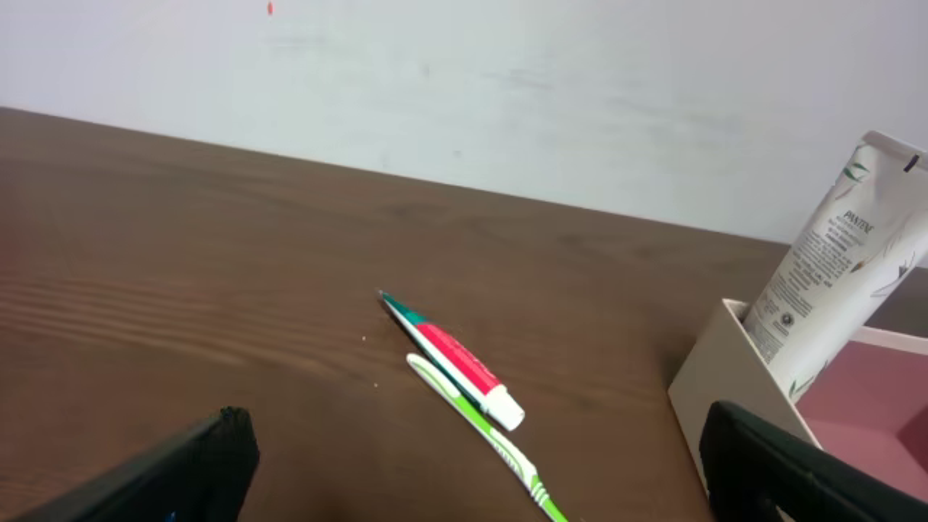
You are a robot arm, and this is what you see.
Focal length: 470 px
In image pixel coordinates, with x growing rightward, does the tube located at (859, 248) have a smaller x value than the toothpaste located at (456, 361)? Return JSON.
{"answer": "no"}

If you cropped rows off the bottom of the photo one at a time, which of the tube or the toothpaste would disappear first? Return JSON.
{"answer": "the toothpaste"}

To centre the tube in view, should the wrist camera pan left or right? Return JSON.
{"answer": "right"}

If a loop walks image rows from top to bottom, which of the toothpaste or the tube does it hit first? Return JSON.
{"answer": "the tube"}

